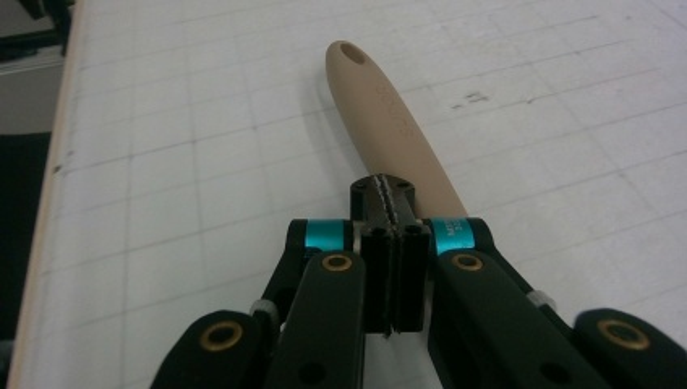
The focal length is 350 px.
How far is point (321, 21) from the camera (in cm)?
16.8
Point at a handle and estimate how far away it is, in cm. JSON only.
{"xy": [389, 114], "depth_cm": 10.9}
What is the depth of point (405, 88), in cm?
14.3
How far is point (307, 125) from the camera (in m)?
0.135
